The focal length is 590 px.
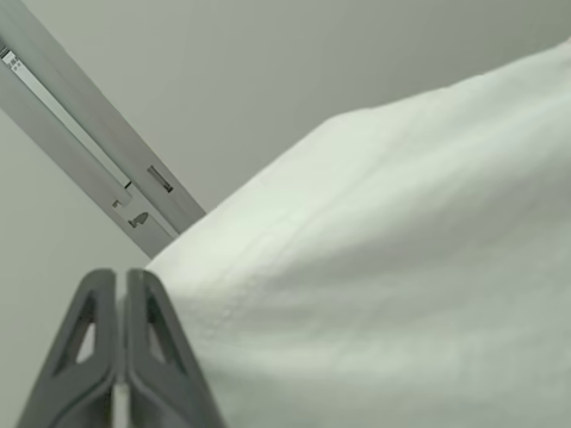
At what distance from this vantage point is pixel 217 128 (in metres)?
0.61

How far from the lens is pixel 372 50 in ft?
2.31

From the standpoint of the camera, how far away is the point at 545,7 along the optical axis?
0.84m

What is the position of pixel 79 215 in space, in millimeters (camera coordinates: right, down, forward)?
(-193, -1, 537)

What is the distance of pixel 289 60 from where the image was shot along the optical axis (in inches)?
25.44

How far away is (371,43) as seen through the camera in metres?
0.70

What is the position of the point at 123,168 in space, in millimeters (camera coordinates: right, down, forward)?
(-154, -46, 559)

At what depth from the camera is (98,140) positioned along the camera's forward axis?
0.54 metres

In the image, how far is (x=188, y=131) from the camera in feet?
1.94

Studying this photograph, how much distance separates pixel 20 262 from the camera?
50.8 cm

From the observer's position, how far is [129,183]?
56.5 cm

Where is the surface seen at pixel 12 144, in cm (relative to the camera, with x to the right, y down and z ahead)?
(-24.2, -6.6, 49.4)
